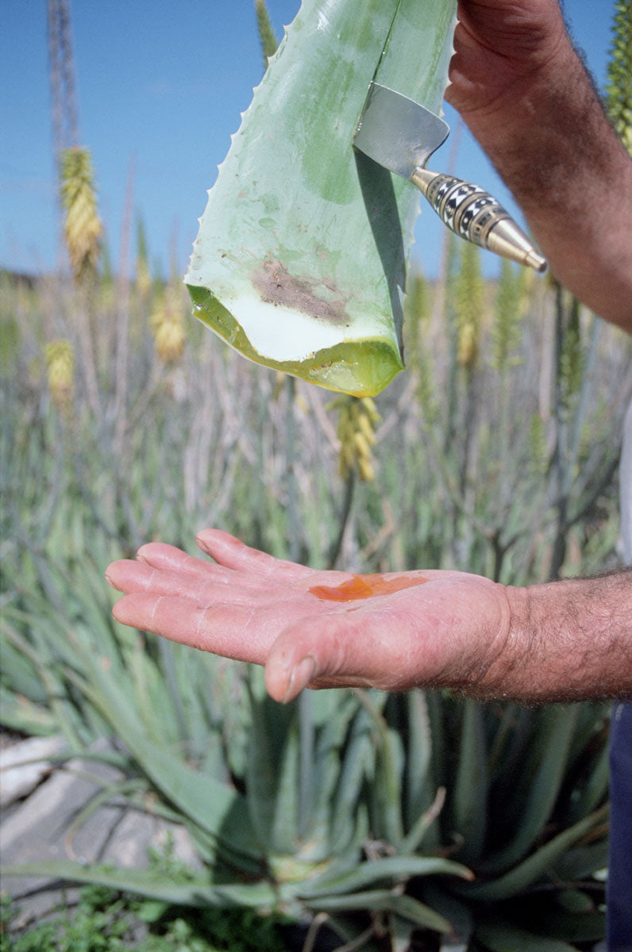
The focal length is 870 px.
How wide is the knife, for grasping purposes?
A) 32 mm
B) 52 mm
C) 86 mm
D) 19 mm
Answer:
A
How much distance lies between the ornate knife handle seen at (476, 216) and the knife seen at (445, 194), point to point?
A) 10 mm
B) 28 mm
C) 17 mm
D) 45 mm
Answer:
B
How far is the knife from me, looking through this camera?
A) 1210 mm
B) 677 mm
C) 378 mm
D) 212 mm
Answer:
C
